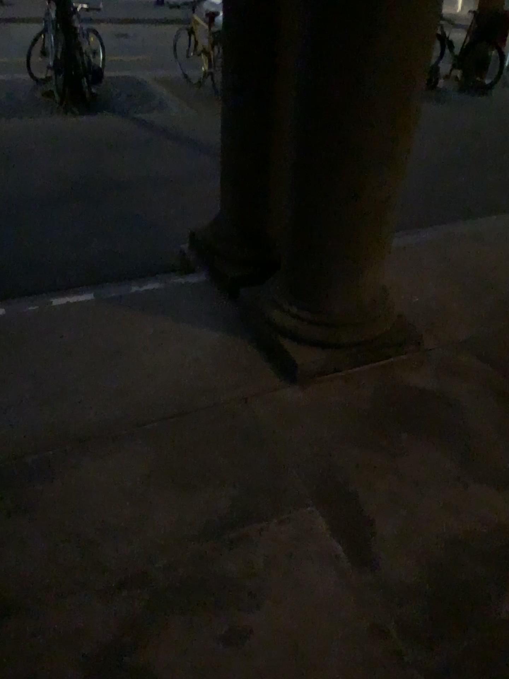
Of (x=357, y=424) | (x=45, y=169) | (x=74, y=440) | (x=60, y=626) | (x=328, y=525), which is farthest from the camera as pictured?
(x=45, y=169)

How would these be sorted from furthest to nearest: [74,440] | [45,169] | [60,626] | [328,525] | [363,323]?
1. [45,169]
2. [363,323]
3. [74,440]
4. [328,525]
5. [60,626]

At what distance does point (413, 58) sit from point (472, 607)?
1.52 meters

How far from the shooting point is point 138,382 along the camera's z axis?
2.07 m

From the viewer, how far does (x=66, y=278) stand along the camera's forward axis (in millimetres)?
2971

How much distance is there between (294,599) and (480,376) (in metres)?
1.21

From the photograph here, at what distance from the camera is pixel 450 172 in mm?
4816

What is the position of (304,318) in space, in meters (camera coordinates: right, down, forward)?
(0.20, -0.05, 2.14)

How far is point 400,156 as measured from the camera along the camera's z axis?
6.07 ft

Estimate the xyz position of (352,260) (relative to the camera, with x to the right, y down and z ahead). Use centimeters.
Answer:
(36, -26, 203)

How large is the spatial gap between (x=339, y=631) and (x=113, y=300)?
1707 mm

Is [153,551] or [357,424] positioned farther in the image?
[357,424]

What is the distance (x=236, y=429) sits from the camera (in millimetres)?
1902

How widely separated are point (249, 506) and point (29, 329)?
4.15 feet

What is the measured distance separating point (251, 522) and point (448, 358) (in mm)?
1145

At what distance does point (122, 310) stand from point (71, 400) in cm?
61

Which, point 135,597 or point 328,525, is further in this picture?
point 328,525

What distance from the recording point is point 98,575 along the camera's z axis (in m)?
1.45

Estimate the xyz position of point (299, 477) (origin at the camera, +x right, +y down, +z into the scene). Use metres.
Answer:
(0.14, 0.45, 1.74)

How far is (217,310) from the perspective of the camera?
2.52 metres

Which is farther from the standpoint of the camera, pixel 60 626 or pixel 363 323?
pixel 363 323

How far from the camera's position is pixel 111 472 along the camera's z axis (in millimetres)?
1723

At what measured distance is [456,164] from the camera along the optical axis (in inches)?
197
